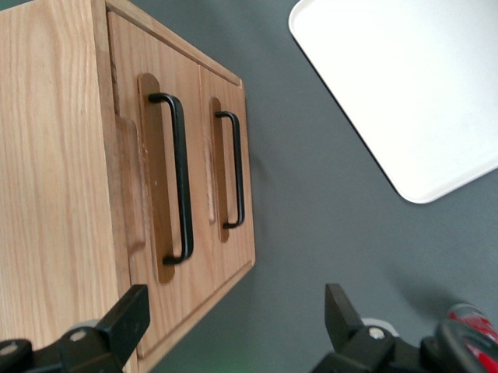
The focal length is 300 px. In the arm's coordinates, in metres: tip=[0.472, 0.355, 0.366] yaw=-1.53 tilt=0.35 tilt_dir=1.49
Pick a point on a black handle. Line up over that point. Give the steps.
Black handle: pixel (156, 97)
Spot straight below the gripper: (324, 197)
Gap right in the picture: about -0.124 m
Gap up in the picture: about 0.128 m
Picture right, in the arm's axes = (cos(yaw), sin(yaw)) = (cos(-1.53), sin(-1.53)) = (0.041, -0.999)
Picture up, in the arm's axes = (-sin(yaw), cos(yaw)) = (0.999, 0.041)
Move = gap right * picture right + gap up * picture up = -0.124 * (0.041, -0.999) + 0.128 * (0.999, 0.041) = (0.123, 0.129) m
New position = tip + move = (0.472, 0.355) + (0.123, 0.129) = (0.595, 0.484) m
Distance to move = sqrt(0.123^2 + 0.129^2) = 0.178 m
Lined up before the move (within 0.02 m)? 0.178 >= 0.02, so no
